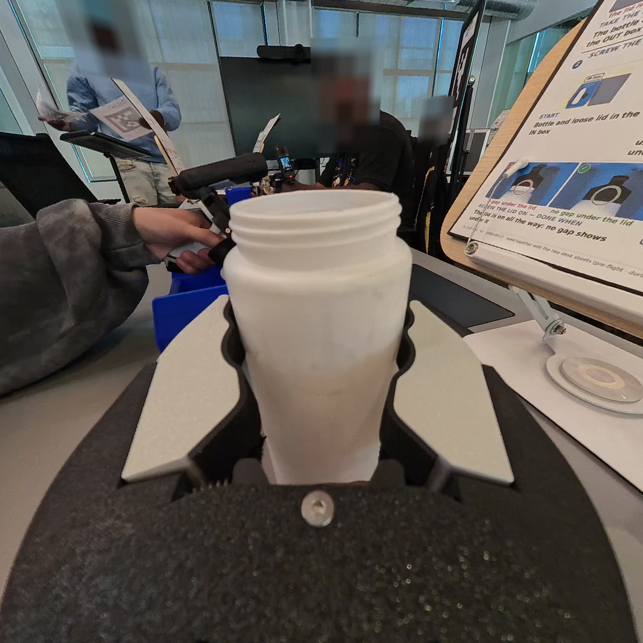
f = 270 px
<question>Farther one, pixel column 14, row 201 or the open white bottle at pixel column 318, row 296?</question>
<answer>pixel column 14, row 201</answer>
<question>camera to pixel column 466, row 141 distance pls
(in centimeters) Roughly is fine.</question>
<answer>208 cm</answer>
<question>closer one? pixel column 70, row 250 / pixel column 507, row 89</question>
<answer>pixel column 70, row 250</answer>
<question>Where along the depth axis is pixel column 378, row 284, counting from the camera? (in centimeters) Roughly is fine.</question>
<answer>8 cm</answer>
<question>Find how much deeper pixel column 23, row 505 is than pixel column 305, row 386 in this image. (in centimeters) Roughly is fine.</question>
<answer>11 cm</answer>
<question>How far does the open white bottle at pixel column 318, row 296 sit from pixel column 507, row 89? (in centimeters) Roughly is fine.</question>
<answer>695 cm</answer>
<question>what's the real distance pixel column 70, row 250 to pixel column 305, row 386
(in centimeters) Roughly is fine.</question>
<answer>35 cm</answer>
